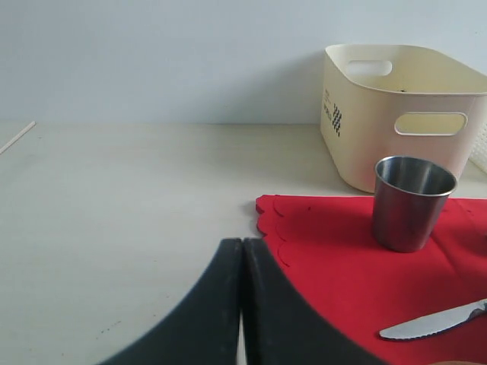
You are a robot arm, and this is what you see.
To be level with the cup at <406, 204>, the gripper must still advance 22 cm.
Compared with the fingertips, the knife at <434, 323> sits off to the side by 16 cm to the right.
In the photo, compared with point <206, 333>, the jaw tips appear higher.
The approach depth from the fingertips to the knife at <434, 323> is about 15 cm.
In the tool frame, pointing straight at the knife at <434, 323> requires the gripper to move down.
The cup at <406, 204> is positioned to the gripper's right.
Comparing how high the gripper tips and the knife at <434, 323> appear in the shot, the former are higher.
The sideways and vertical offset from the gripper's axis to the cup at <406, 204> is 16 cm to the right and 9 cm down.
